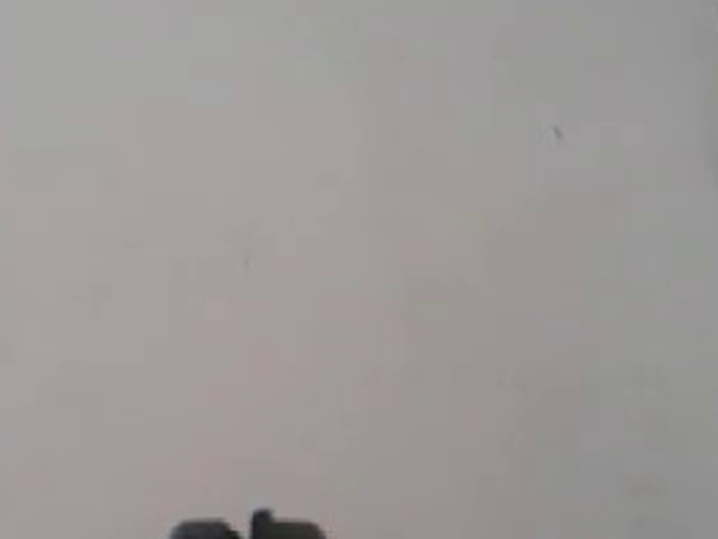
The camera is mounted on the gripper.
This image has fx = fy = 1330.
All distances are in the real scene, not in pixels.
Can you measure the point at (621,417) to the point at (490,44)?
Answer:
Close to 6.6 in.
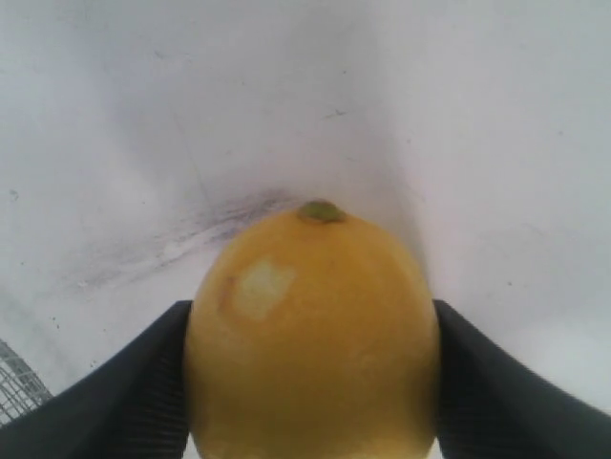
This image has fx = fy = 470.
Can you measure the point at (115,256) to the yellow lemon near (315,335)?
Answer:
Close to 3.6 in.
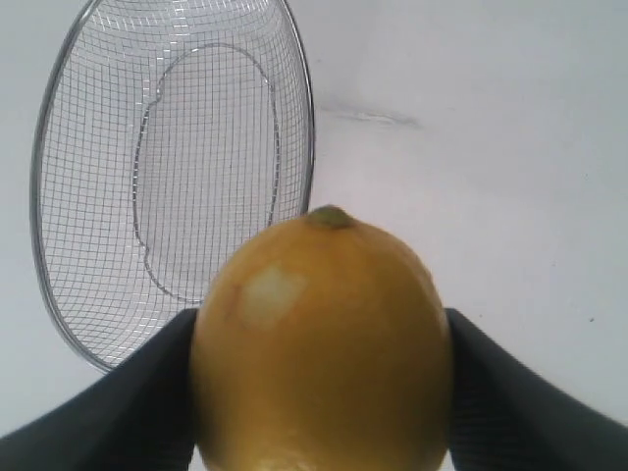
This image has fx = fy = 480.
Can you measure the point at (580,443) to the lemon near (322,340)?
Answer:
Close to 1.6 in.
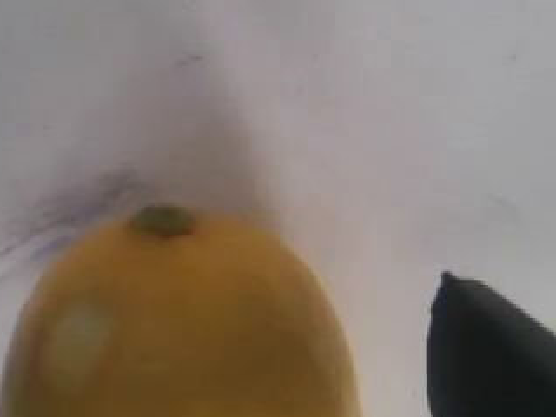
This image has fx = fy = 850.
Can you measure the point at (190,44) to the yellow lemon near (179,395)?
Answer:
Close to 2.6 in.
